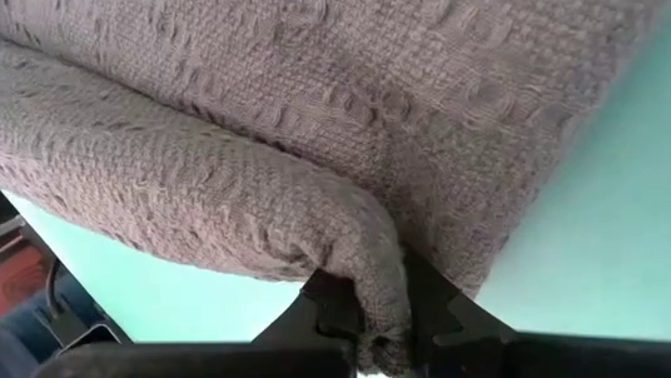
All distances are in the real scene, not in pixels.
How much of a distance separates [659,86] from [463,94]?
0.039 m

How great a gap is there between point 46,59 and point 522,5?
170mm

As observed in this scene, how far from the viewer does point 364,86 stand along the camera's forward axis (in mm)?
109

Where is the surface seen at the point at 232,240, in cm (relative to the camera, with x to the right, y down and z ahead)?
(-2.8, 1.4, 10.9)

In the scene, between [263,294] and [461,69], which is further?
[263,294]

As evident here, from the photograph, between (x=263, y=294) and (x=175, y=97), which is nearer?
(x=175, y=97)

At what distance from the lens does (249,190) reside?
0.352ft

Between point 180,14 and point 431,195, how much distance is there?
0.092 m

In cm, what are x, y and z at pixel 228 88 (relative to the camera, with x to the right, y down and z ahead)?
(-3.4, -3.2, 12.7)

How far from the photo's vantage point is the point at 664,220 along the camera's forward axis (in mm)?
94

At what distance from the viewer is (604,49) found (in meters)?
0.084

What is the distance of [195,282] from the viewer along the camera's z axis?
0.220 meters

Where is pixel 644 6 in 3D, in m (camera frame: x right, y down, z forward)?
(0.058, -0.034, 0.078)

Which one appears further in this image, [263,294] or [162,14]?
[263,294]

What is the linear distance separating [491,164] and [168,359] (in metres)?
0.087

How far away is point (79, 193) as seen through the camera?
125mm

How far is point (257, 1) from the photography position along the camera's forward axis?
110 mm

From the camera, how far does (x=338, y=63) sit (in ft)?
0.358

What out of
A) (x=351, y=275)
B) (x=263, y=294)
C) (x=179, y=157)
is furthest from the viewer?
(x=263, y=294)

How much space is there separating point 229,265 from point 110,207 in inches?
1.68

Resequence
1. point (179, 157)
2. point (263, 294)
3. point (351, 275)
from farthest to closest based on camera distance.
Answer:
point (263, 294) → point (179, 157) → point (351, 275)

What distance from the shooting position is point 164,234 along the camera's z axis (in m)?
0.120
